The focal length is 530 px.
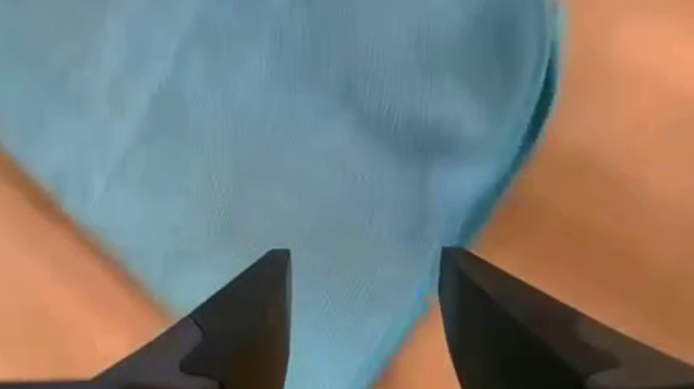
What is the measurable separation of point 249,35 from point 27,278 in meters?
0.179

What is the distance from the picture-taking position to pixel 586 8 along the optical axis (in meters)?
0.177

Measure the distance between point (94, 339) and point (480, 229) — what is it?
0.193m

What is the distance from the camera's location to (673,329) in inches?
6.71

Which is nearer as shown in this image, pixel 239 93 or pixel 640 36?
pixel 640 36

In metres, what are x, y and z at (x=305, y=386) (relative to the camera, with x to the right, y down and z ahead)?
(-0.017, 0.077, 0.215)

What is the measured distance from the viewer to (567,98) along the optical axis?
0.591 ft

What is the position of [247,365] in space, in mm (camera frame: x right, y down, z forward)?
(-13, 22, 68)

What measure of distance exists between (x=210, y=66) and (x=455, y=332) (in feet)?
0.576

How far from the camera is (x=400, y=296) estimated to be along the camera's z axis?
0.201 metres

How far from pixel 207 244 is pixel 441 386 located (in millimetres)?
113

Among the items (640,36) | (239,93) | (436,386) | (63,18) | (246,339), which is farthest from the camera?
(63,18)

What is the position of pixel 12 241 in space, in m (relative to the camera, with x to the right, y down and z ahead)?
(-0.181, 0.025, 0.277)

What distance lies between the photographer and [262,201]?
221 millimetres

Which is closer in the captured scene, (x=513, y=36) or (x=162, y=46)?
(x=513, y=36)

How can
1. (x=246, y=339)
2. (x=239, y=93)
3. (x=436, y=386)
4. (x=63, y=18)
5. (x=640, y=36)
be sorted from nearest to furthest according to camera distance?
(x=246, y=339), (x=640, y=36), (x=436, y=386), (x=239, y=93), (x=63, y=18)

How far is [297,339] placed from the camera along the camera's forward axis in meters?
0.216

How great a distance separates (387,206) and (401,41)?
0.206 ft

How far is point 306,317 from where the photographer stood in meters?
0.215

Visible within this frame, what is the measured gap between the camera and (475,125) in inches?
7.51

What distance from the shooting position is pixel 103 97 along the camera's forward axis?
25.3cm

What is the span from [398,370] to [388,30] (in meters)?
0.129
